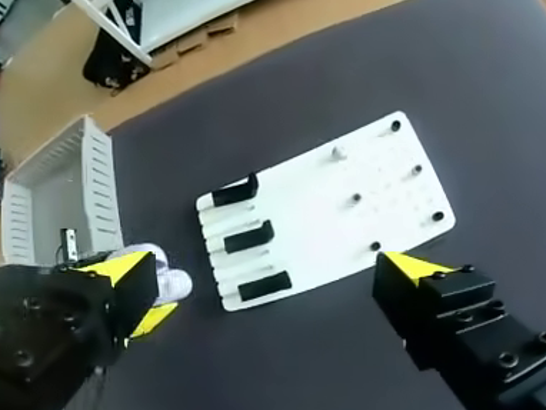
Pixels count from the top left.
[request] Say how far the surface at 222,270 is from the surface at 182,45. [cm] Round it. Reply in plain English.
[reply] Around 146 centimeters, point to point.
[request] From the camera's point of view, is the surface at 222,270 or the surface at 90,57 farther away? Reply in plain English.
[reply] The surface at 90,57 is more distant.
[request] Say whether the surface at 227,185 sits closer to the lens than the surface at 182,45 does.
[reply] Yep
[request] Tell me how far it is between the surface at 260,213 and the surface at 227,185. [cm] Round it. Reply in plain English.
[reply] approx 6 centimeters
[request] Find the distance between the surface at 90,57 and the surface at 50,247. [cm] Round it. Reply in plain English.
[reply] About 160 centimeters apart.
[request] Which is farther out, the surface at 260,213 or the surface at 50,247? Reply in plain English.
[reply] The surface at 50,247 is the more distant one.
